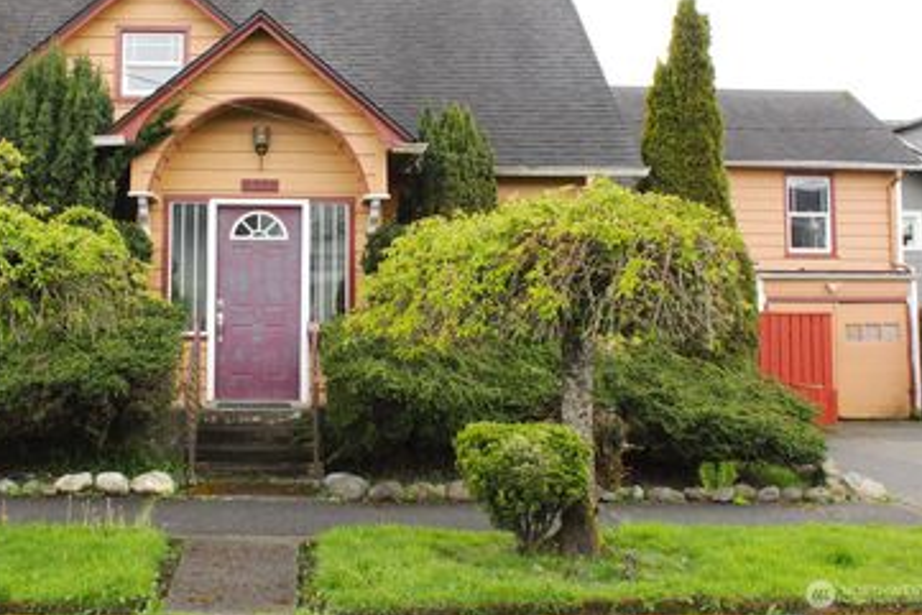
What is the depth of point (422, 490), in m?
9.91
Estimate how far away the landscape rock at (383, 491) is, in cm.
988.3
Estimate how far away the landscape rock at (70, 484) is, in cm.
996.9
